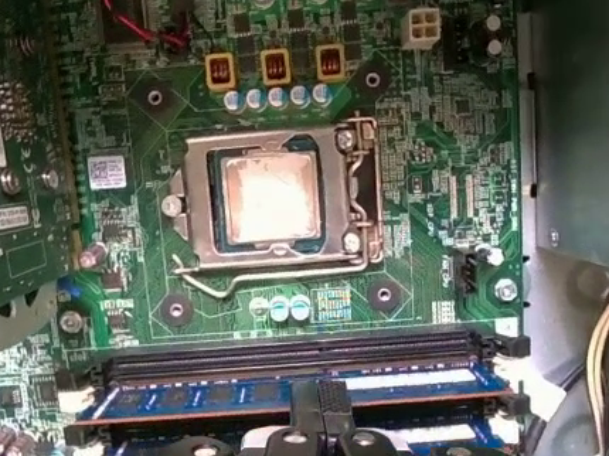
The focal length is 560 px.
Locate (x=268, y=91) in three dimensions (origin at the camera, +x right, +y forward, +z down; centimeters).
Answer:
(-1.2, 19.2, -4.6)

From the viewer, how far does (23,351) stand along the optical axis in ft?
0.65

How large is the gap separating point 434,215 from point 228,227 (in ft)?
0.24

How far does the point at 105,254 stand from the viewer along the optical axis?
19.7cm

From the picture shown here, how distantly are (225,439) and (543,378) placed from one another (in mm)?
121

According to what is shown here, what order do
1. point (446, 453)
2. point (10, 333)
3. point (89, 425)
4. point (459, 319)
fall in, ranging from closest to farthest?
point (446, 453), point (10, 333), point (89, 425), point (459, 319)

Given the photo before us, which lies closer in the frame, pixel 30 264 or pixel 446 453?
pixel 446 453

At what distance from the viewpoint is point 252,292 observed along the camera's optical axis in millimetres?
200

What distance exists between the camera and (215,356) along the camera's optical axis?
197 millimetres

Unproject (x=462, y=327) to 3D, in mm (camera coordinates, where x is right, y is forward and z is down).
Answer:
(56, 203, 36)

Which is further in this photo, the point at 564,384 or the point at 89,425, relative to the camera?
the point at 564,384

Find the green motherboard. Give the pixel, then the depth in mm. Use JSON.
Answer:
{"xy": [415, 207], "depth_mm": 200}

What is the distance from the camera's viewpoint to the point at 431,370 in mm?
191

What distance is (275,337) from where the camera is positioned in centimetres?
20.2

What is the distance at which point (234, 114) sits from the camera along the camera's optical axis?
0.634 feet

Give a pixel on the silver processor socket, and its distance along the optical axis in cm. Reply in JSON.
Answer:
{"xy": [271, 204], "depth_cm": 19.2}

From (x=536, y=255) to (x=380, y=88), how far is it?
3.37 inches

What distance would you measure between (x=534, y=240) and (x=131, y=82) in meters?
0.16

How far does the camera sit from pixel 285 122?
0.19m
